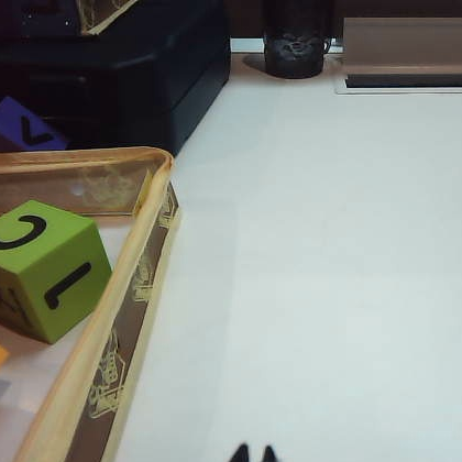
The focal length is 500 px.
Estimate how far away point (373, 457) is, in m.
0.22
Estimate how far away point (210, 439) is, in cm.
23.0
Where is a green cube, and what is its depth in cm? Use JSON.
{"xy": [37, 266], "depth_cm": 24.8}
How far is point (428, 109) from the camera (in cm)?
54.3
